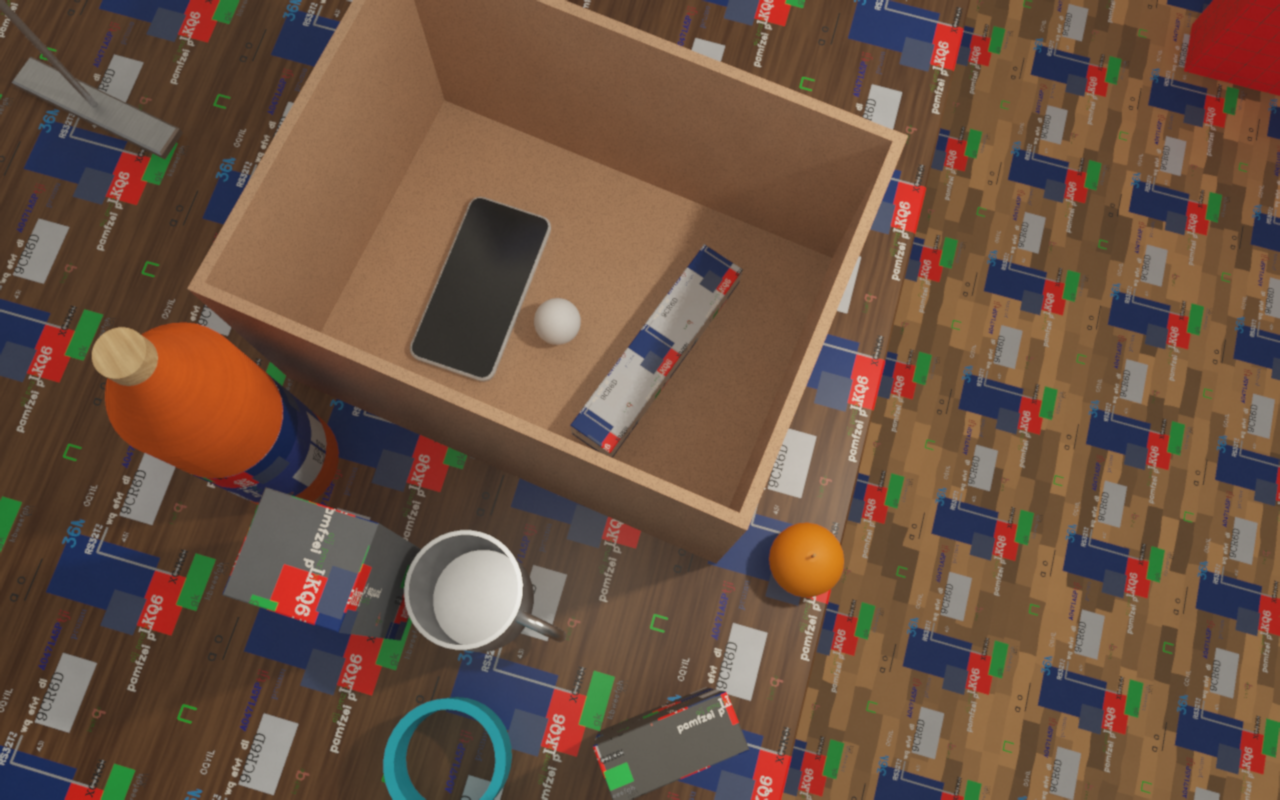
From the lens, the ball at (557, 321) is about 89 cm away.
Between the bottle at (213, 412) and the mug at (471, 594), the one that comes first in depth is the bottle.
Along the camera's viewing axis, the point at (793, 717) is 86 cm out.
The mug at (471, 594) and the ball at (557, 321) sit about 24 cm from each other.
